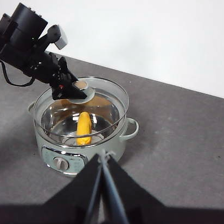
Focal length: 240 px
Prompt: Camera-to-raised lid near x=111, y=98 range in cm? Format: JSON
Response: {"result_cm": 67.5}

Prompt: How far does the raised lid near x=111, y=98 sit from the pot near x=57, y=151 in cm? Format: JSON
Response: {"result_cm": 21.3}

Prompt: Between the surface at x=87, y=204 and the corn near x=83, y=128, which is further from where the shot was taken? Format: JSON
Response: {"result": "corn near x=83, y=128"}

